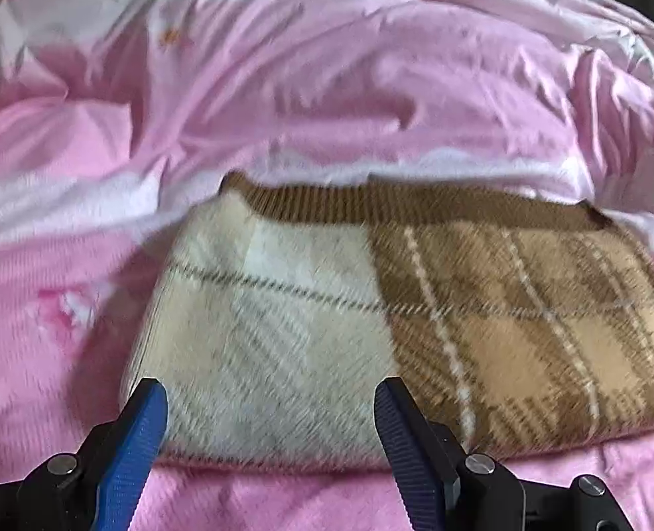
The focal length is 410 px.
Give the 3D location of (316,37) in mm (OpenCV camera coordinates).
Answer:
(-4, -252, 401)

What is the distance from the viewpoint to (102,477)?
0.063 m

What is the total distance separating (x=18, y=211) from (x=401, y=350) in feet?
1.035

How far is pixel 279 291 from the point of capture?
0.704 ft

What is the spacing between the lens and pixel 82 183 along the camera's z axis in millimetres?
321

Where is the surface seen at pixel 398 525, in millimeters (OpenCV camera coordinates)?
(33, 106, 143)

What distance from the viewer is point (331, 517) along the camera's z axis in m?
0.145

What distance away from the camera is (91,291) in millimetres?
225

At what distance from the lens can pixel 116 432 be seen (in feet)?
0.261

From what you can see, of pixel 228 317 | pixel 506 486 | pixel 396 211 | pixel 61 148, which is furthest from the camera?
pixel 61 148

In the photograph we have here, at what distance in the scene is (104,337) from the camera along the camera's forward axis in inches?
8.01

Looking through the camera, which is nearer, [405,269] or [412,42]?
[405,269]

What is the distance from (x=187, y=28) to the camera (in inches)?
15.15

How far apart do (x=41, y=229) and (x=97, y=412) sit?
0.179m

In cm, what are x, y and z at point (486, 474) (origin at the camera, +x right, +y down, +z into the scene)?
(3.4, 4.2, 7.2)

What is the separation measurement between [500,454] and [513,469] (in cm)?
2.3

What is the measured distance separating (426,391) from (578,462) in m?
0.112

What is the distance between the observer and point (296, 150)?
356 mm

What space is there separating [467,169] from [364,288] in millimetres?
177

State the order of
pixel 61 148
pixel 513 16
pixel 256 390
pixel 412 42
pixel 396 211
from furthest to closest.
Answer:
1. pixel 513 16
2. pixel 412 42
3. pixel 61 148
4. pixel 396 211
5. pixel 256 390

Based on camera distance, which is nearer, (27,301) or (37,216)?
(27,301)

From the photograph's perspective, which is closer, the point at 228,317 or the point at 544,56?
the point at 228,317

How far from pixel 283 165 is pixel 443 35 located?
250 mm
